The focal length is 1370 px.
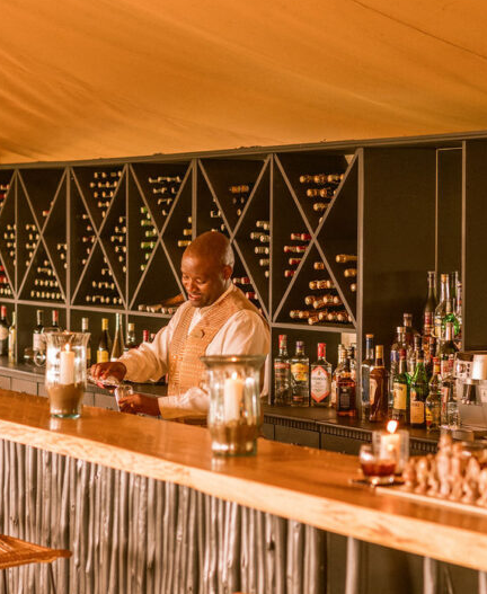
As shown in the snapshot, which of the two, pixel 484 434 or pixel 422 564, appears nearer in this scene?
pixel 422 564

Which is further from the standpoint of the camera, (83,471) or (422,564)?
(83,471)

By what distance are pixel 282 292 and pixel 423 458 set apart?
3.43 meters

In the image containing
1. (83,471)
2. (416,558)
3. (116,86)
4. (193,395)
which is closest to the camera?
(416,558)

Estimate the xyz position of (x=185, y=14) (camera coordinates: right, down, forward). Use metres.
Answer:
(-0.22, -1.07, 5.20)

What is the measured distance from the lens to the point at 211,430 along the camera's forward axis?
3528mm

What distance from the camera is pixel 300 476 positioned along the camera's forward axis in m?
3.20

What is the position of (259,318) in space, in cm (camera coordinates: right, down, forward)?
(6, 9, 545)

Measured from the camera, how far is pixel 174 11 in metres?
5.20

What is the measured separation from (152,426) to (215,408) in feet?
2.44

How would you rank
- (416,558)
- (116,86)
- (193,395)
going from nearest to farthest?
(416,558) < (193,395) < (116,86)

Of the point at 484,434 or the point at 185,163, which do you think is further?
the point at 185,163

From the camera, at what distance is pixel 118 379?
532 cm

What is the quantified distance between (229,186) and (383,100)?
113 cm

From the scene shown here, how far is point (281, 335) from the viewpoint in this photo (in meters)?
6.44

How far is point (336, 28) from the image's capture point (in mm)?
5018

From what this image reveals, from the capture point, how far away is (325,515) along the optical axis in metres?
2.87

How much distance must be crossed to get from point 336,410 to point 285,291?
27.7 inches

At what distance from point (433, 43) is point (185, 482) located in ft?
7.47

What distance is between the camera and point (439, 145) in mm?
5721

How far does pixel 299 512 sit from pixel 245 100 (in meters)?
3.94

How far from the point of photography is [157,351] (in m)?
6.14

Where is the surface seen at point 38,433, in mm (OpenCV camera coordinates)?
(-597, 398, 3979)
